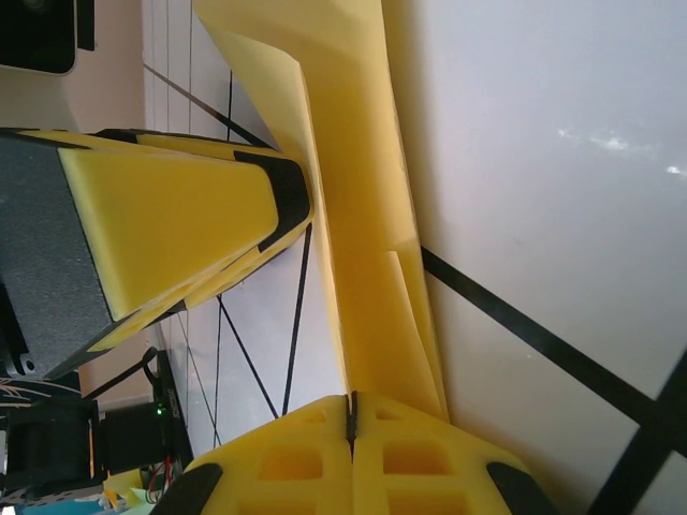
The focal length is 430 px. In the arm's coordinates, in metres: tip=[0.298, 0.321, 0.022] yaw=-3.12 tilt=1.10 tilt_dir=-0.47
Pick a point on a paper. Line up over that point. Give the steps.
Paper: pixel (308, 61)
Going straight down, the gripper lands at: (395, 407)
Offset right in the image: about -0.011 m
Offset up in the image: about 0.081 m
Image right, in the arm's axes = (cos(yaw), sin(yaw)) = (cos(-3.12), sin(-3.12)) = (-1.000, -0.022)
Image up, in the arm's axes = (-sin(yaw), cos(yaw)) = (0.022, -1.000)
Move = offset right * image right + offset up * image up = -0.011 * (-1.000, -0.022) + 0.081 * (0.022, -1.000) = (0.013, -0.081) m
Target = tip + move = (0.298, 0.321) + (0.013, -0.081) = (0.311, 0.240) m
Distance to move = sqrt(0.013^2 + (-0.081)^2) = 0.082 m
Lined up already (within 0.02 m)? 0.082 >= 0.02, so no
